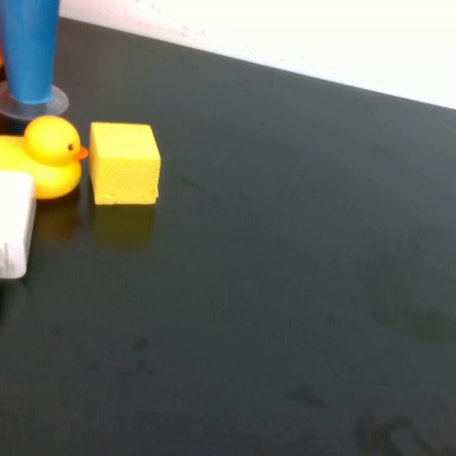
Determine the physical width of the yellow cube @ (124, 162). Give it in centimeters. 5.2 centimeters
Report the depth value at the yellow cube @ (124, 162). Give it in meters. 0.433 meters
